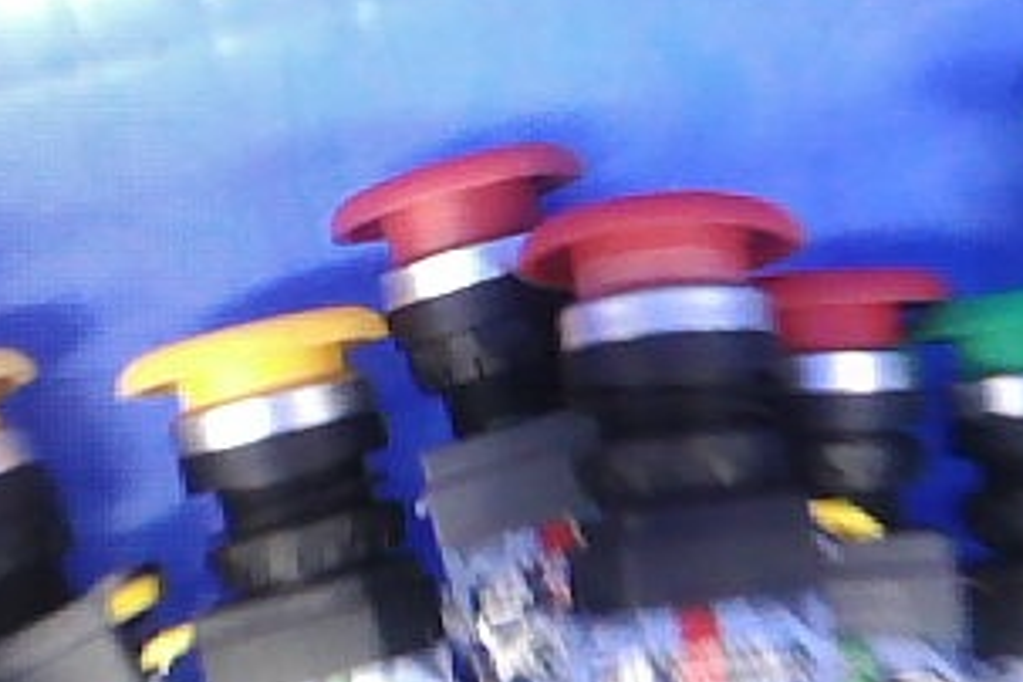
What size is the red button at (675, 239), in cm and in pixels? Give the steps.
Physical span ~ 3.7 cm
Endpoints: (523, 257), (801, 226)
Apparent span = sqrt((801 - 523)**2 + (257 - 226)**2) = 280 px
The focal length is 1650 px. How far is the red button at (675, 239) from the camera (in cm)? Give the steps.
Distance = focal length * physical span / apparent span = 1650 * 3.7 / 280 = 21.8 cm
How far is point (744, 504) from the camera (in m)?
0.206
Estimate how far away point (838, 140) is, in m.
0.264
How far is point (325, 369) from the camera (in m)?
0.231
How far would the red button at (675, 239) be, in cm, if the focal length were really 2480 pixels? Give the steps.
Distance = focal length * physical span / apparent span = 2480 * 3.7 / 280 = 32.8 cm
